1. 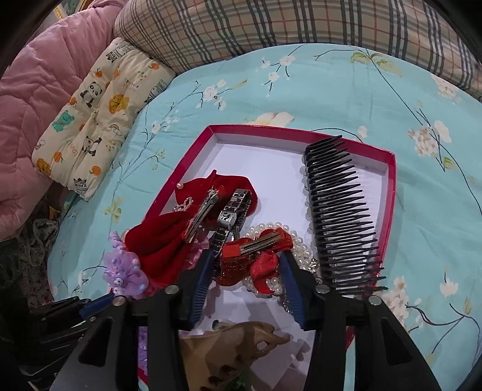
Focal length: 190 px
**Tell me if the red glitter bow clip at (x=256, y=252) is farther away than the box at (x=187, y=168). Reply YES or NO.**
NO

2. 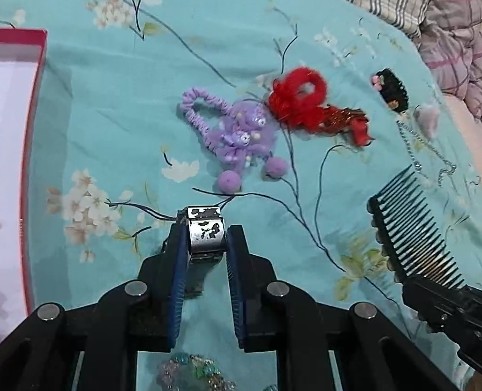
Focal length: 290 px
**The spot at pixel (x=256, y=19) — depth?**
About 10.7 inches from the camera.

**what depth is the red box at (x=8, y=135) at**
It's 5.2 inches away.

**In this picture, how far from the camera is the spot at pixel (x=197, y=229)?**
Somewhere near 4.7 inches.

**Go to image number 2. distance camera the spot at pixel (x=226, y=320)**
The spot at pixel (x=226, y=320) sits about 6.8 inches away.

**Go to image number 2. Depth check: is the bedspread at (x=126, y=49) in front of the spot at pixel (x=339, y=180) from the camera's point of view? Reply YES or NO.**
YES

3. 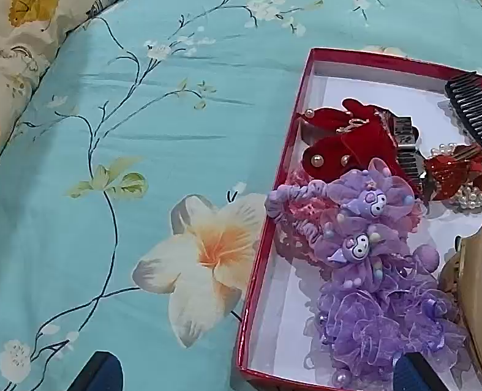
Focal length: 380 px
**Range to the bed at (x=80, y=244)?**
Estimated at 10.2 inches.

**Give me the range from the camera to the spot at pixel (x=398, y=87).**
Maybe 12.7 inches.

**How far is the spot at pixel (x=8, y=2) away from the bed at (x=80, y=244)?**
It's about 14.5 inches.

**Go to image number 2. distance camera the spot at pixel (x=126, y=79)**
7.7 inches from the camera.

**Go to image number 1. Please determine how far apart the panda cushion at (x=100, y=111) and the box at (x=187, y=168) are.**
It comes to 16.0 inches.

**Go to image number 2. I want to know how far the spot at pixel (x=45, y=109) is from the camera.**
Close to 6.1 inches.

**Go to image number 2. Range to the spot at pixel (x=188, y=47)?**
About 9.1 inches.

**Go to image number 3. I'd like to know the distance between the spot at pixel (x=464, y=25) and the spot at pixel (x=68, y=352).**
It's about 19.3 inches.

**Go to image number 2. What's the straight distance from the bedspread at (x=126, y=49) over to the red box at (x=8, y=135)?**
Estimated: 4.8 inches.

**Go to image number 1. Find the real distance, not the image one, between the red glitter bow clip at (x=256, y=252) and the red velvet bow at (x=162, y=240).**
Around 2.9 inches.

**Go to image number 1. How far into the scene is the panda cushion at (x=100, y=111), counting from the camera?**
Its depth is about 13.2 inches.

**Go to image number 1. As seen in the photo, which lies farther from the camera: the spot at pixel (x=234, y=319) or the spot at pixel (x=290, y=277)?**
The spot at pixel (x=234, y=319), I'd say.

